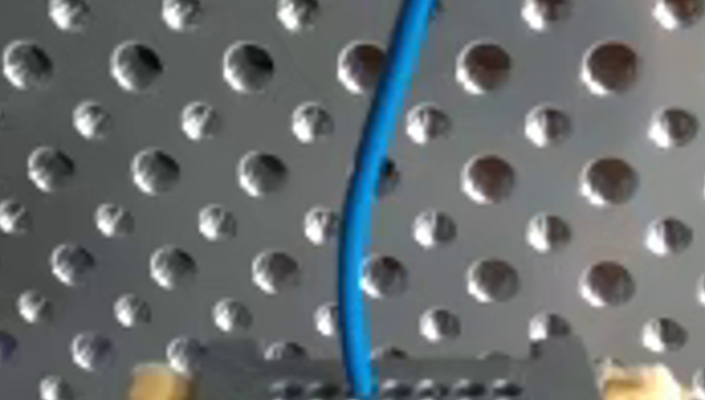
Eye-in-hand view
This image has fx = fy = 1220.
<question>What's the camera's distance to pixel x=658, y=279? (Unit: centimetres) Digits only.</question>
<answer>20.8</answer>
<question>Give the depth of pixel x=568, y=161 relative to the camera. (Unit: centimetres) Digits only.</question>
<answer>20.1</answer>
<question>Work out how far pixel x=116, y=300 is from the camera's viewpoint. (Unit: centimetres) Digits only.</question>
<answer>23.4</answer>
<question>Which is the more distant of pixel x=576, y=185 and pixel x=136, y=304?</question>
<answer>pixel x=136, y=304</answer>
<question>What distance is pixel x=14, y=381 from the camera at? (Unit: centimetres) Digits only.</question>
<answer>24.8</answer>
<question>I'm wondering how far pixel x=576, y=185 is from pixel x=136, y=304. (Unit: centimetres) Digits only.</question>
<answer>9.0</answer>
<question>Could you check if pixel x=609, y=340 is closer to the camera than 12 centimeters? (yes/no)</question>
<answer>No</answer>
